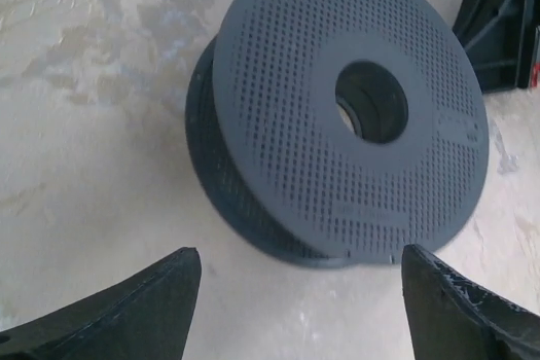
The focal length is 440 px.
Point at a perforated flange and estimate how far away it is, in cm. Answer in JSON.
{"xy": [337, 42], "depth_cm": 26.5}
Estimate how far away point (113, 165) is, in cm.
25.2
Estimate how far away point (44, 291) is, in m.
0.224
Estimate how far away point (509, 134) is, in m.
0.439
